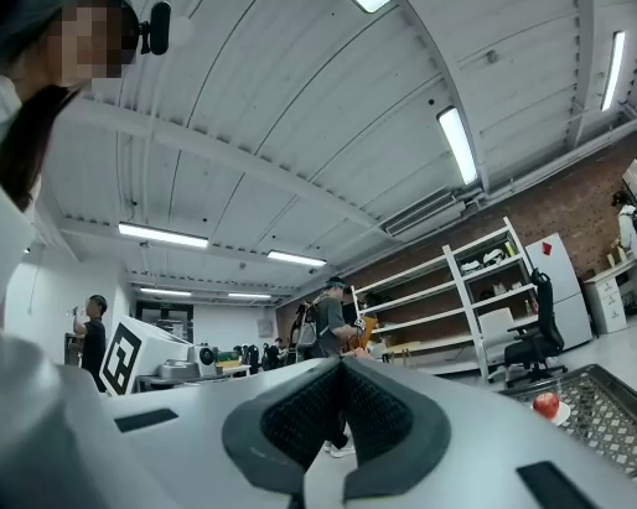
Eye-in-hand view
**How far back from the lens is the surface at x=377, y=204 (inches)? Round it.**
115 inches

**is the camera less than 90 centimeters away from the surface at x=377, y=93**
Nope

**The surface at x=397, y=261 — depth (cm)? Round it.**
382 centimeters

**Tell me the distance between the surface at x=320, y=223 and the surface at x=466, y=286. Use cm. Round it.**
261 centimeters

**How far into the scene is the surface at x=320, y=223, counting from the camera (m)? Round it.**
3.21 meters

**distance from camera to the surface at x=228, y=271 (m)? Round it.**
4.47 meters

